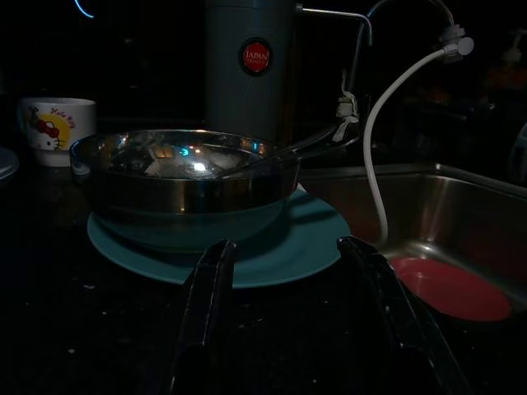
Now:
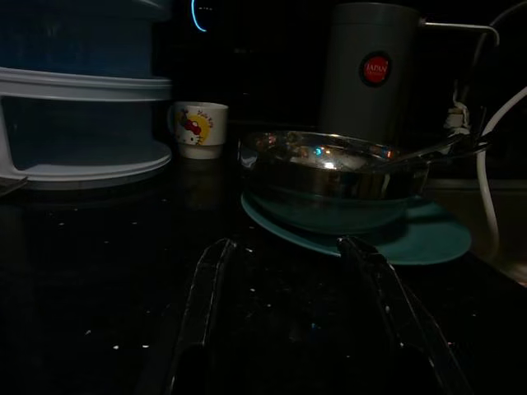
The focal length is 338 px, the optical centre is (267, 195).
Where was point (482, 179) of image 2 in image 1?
[368, 167]
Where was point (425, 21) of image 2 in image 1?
[302, 7]
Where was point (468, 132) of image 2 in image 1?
[357, 120]
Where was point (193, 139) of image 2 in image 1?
[50, 143]
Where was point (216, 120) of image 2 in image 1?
[78, 119]
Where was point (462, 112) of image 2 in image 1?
[350, 101]
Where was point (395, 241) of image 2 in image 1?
[272, 250]
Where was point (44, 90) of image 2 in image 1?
out of view
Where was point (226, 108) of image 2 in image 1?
[93, 103]
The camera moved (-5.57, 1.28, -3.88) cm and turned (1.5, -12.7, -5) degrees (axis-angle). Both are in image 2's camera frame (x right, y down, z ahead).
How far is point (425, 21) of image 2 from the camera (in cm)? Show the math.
Match in image 1: (302, 7)
Lens distortion: small
Without the rotation = (302, 7) rotated by (-1.5, 12.7, 5) degrees = (397, 16)
Parallax in x = 397 − 425 = -28 px
Pixels from centre = 397 − 267 = 130 px
Depth = (focal length × move right − pixels from centre × move ahead) / parallax = (338 × (-5.57) − 130 × (-3.88)) / (-28) = (-1882.66 − (-504.4)) / (-28) = -1378.26 / (-28) = 49.2 cm
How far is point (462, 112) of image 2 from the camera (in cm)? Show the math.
Match in image 1: (350, 101)
Lens distortion: small
Without the rotation = (350, 101) rotated by (-1.5, 12.7, 5) degrees = (443, 114)
Parallax in x = 443 − 462 = -19 px
Pixels from centre = 443 − 267 = 176 px
Depth = (focal length × move right − pixels from centre × move ahead) / parallax = (338 × (-5.57) − 176 × (-3.88)) / (-19) = (-1882.66 − (-682.88)) / (-19) = -1199.78 / (-19) = 63.1 cm
